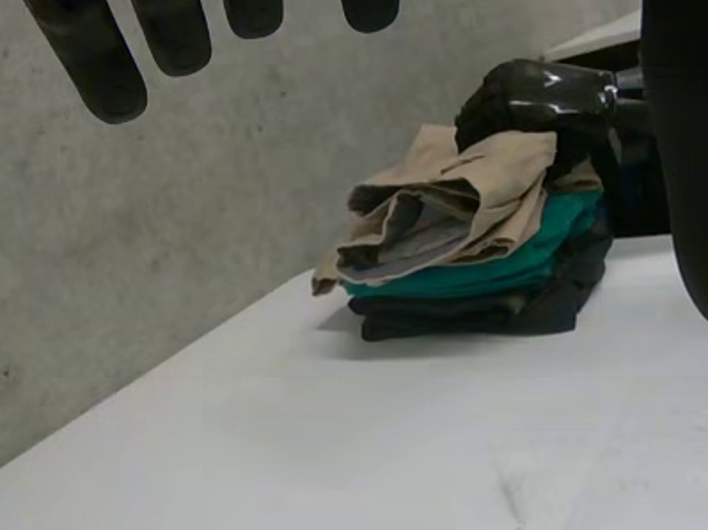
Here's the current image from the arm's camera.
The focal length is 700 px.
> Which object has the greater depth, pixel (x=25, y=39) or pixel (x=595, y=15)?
Pixel (x=595, y=15).
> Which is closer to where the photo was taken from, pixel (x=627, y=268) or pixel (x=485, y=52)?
Pixel (x=627, y=268).
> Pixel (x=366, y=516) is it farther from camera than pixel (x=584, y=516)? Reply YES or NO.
YES.
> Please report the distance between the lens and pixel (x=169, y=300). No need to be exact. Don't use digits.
Thirty-three inches.
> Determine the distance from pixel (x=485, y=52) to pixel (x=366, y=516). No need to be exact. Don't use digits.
Forty-nine inches.
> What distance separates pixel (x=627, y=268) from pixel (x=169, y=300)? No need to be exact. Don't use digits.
Twenty inches.
